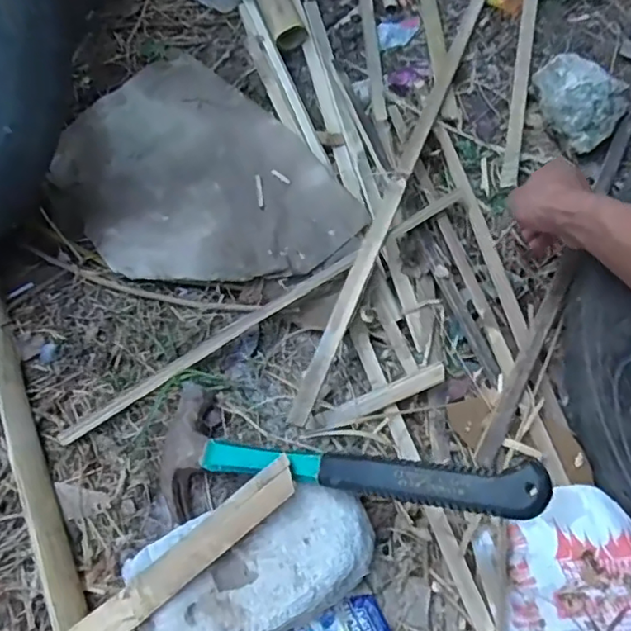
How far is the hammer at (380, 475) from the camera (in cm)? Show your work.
Edge pixels: (160, 472), (546, 470)
True size across the view ≈ 31.1 cm
Size in the image = sqrt((546 - 160)^2 + (472 - 470)^2) = 386 px
Focal length ≈ 580 px
Depth = focal length * true size / size in the image = 580 * 31.1 / 386 = 46.7 cm
